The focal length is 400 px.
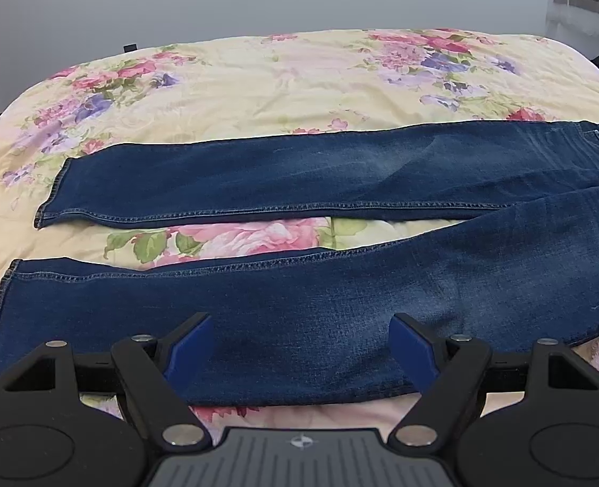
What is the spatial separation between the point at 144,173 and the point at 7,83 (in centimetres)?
263.9

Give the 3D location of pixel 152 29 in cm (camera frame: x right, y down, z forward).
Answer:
(-85.1, -122.6, 193.6)

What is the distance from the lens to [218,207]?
499mm

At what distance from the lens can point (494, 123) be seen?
614 mm

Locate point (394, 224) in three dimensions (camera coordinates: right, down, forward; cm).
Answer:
(11.6, -2.2, 47.8)

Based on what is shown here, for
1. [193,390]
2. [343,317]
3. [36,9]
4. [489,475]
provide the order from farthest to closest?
1. [36,9]
2. [343,317]
3. [193,390]
4. [489,475]

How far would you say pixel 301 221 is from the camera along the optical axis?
0.482 metres

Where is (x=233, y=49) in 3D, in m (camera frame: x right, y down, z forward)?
(-0.175, -0.507, 0.943)

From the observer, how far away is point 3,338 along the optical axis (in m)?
0.337

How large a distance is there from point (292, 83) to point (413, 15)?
1.588 m

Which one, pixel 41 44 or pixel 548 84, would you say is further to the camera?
pixel 41 44

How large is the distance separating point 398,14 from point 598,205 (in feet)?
6.227

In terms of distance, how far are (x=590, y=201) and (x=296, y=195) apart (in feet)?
1.312

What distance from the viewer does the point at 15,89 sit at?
2.141 metres

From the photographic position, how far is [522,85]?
72.3cm

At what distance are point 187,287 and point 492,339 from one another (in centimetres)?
31.3

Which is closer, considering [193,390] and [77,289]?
[193,390]

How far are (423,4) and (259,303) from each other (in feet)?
6.955

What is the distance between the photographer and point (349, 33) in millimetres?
979

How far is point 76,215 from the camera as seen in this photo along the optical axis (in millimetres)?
473

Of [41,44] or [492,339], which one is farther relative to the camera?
[41,44]

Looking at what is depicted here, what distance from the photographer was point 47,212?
47.8cm

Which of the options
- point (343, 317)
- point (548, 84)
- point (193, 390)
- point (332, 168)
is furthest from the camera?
point (548, 84)
